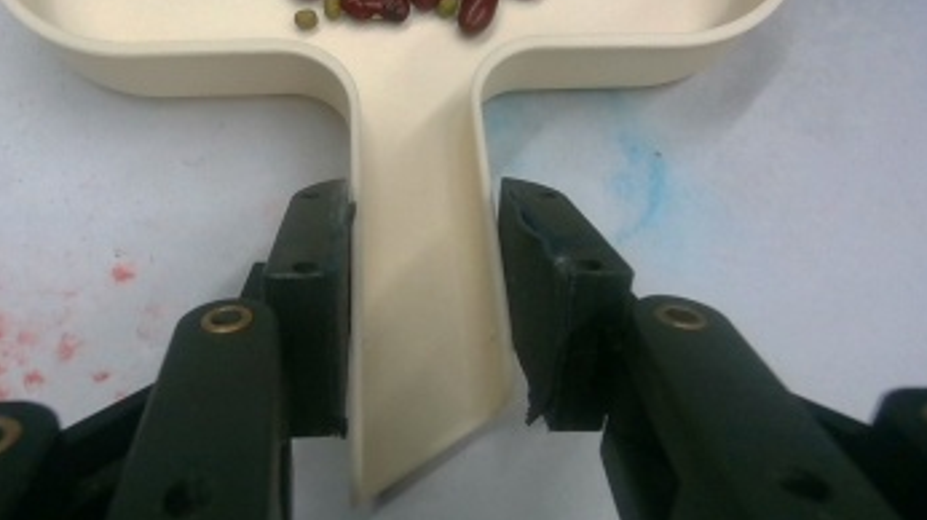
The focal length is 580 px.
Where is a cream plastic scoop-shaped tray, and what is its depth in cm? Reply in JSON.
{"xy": [162, 20], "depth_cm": 13.3}
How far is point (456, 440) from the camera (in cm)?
10.6
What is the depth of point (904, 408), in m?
0.061
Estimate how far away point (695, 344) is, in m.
0.070
